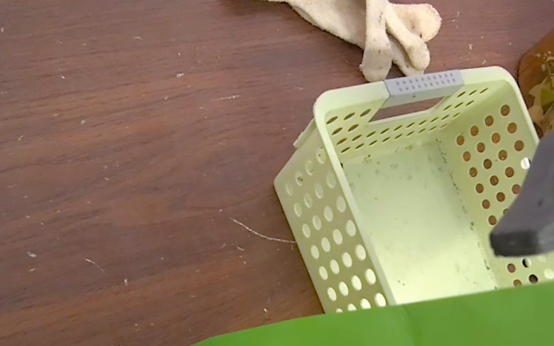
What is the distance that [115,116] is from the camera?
0.318 meters

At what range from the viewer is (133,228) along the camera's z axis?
29.1cm

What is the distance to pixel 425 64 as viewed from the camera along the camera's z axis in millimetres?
456

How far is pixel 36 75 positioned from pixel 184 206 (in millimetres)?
109

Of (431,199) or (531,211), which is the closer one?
(531,211)

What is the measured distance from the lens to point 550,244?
0.343 feet

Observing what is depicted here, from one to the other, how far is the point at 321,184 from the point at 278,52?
13.8 cm

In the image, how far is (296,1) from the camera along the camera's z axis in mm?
412

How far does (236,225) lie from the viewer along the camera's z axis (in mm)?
321

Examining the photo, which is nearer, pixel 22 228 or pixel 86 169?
pixel 22 228

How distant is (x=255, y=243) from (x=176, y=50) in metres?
0.139

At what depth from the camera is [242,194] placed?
33.4 centimetres

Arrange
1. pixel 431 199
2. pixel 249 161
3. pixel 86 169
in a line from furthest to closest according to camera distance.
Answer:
1. pixel 431 199
2. pixel 249 161
3. pixel 86 169

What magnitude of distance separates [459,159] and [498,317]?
1.158ft

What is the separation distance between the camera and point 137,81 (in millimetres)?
334

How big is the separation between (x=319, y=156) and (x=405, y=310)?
181 millimetres

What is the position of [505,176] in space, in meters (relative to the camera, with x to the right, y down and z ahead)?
(0.201, 0.004, 0.394)

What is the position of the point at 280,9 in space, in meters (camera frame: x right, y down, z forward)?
(0.006, -0.119, 0.417)

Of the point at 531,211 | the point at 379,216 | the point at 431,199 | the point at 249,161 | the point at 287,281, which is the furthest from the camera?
the point at 431,199

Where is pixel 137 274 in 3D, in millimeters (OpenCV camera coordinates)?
(-84, 59, 280)

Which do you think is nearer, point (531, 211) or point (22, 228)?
point (531, 211)

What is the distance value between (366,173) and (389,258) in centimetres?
6.9

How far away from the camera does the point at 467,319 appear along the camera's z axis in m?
0.101
